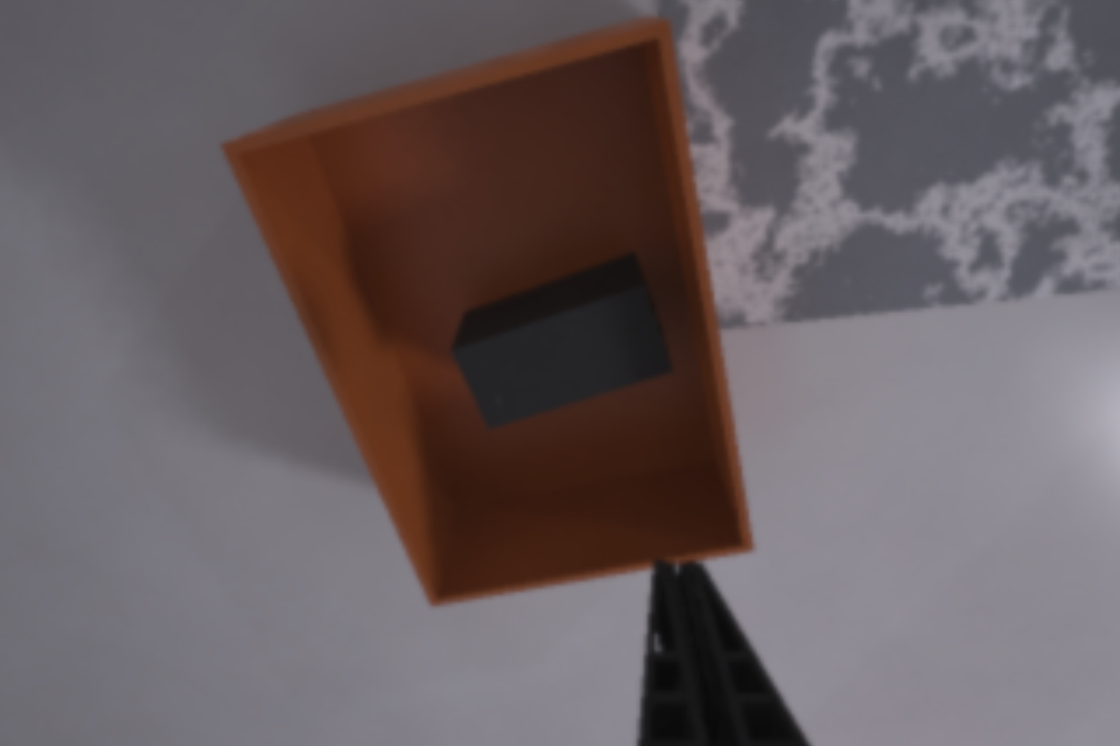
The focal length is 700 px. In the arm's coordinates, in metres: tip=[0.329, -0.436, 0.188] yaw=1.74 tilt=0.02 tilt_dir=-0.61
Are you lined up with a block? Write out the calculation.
Block: pixel (561, 341)
Spot straight below the gripper: (641, 396)
Offset right in the image ≈ -0.028 m
Offset up in the image ≈ 0.034 m
Image right, in the arm's axes = (cos(yaw), sin(yaw)) = (cos(1.74), sin(1.74)) = (-0.168, 0.986)
Image up, in the arm's axes = (-sin(yaw), cos(yaw)) = (-0.986, -0.168)
Move = offset right × image right + offset up × image up = -0.028 × (-0.168, 0.986) + 0.034 × (-0.986, -0.168) = (-0.029, -0.033) m
Goal = tip + move = (0.329, -0.436) + (-0.029, -0.033) = (0.300, -0.469) m
Length of the move = √((-0.029)² + (-0.033)²) = 0.044 m
Lined up (within 0.02 m)? 0.044 ≥ 0.02, so no
